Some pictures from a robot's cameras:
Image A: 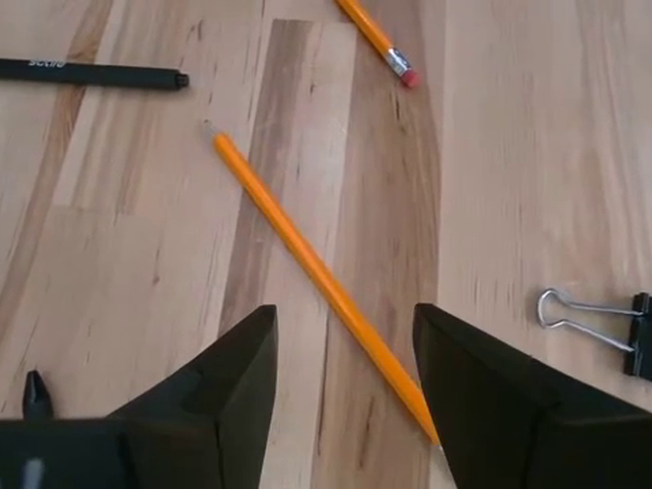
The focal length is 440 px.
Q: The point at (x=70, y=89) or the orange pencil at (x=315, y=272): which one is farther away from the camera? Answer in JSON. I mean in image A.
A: {"answer": "point at (x=70, y=89)"}
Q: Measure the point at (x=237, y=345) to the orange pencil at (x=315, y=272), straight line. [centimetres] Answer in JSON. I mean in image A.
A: {"answer_cm": 10.1}
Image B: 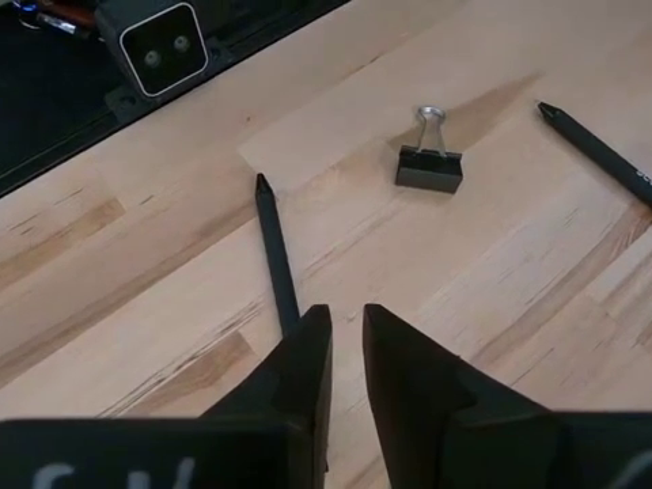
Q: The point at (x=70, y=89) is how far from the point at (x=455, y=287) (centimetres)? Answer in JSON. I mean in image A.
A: {"answer_cm": 20.6}
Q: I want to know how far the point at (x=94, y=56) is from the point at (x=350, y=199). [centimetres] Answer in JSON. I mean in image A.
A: {"answer_cm": 15.1}
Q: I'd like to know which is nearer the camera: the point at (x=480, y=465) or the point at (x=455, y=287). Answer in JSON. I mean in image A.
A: {"answer": "point at (x=480, y=465)"}
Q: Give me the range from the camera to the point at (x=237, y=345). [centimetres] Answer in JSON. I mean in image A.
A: {"answer_cm": 8.0}
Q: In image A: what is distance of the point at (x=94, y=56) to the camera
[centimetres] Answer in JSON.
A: {"answer_cm": 21.8}
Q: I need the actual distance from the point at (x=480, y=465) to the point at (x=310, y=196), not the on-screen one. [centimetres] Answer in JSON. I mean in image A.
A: {"answer_cm": 13.7}
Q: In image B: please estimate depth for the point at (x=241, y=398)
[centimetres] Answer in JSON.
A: {"answer_cm": 6.2}
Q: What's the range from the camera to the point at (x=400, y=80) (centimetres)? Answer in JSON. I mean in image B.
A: {"answer_cm": 27.0}
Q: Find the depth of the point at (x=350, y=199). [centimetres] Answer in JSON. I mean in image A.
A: {"answer_cm": 19.4}
